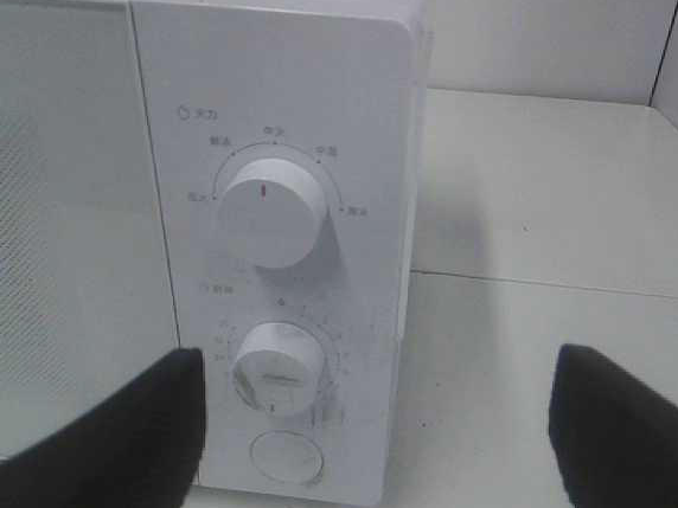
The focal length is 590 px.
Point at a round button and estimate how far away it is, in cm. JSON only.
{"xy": [273, 207], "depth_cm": 20.4}
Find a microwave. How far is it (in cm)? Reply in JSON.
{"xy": [209, 133], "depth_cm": 21.1}
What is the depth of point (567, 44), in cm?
97.2
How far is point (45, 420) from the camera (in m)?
0.294
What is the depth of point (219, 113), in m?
0.207
